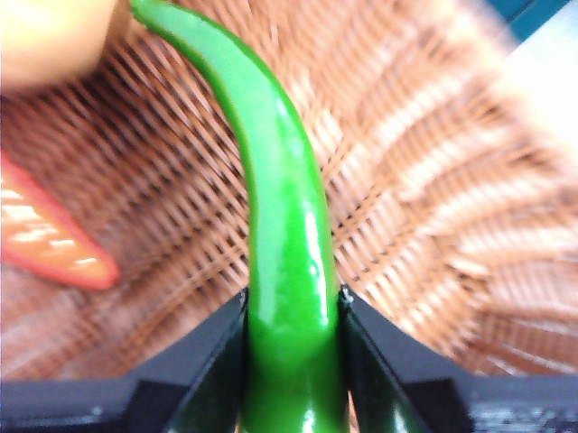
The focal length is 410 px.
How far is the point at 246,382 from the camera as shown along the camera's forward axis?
0.099m

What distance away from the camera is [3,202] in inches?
5.42

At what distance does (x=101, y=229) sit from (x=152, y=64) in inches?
2.85

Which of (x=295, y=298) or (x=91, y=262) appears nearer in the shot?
(x=295, y=298)

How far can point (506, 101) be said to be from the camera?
122 mm

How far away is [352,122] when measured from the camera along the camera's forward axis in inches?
6.57

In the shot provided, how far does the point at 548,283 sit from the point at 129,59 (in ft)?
0.603

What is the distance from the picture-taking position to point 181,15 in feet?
0.426

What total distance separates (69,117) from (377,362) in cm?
15.9

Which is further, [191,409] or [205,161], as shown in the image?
[205,161]

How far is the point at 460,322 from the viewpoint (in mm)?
174

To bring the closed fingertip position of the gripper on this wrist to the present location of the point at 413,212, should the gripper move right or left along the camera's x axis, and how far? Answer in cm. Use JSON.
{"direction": "right", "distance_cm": 4.9}

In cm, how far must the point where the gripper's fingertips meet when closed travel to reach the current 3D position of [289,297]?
3.6

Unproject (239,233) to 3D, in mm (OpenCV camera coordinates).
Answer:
(-24, 7, 173)

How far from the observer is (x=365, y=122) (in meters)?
0.162

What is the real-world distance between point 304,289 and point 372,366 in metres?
0.024

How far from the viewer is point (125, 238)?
0.171 meters

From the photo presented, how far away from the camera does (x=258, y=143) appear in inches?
4.27

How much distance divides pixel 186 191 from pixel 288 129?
79 millimetres

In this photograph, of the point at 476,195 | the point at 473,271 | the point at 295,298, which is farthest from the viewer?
the point at 473,271

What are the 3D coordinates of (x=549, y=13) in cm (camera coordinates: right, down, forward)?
(11.5, -9.2, 18.6)

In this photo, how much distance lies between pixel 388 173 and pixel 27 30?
0.439ft

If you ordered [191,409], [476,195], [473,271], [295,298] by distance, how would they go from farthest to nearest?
[473,271] → [476,195] → [295,298] → [191,409]

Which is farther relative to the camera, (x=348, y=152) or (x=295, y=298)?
(x=348, y=152)

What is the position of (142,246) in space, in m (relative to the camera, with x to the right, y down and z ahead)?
(-0.064, 0.012, 0.171)

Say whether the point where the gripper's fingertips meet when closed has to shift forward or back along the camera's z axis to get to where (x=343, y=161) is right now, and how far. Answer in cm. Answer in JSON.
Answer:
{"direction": "forward", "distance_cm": 4.1}

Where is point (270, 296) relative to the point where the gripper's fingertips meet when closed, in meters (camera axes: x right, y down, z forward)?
(-0.006, -0.008, -0.034)
